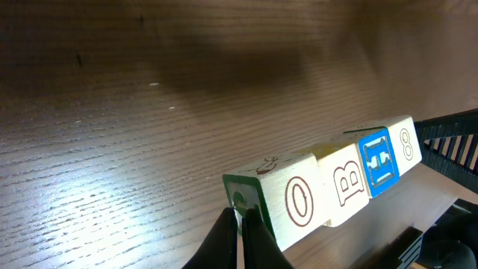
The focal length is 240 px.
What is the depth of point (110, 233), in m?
0.148
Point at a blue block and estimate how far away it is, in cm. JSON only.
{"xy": [382, 175], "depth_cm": 12.8}
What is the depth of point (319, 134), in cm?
25.0
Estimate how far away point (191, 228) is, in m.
0.182
